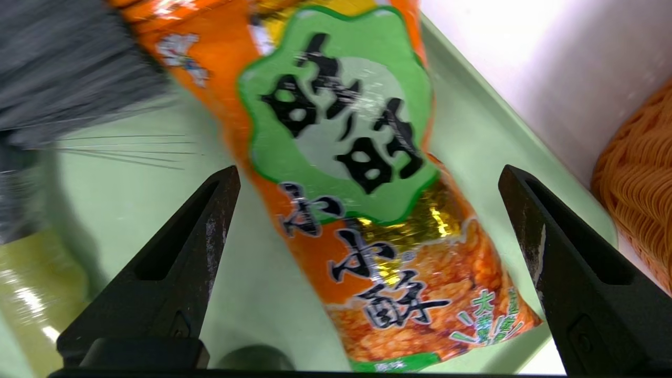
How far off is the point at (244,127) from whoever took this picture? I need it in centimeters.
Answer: about 11.6 cm
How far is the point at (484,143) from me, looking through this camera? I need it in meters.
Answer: about 0.176 m
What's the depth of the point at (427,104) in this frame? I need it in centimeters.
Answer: about 11.9 cm
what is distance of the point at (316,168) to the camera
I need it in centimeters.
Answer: about 11.7 cm
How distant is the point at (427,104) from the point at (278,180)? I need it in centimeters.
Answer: about 5.9 cm
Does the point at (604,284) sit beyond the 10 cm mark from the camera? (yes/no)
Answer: no
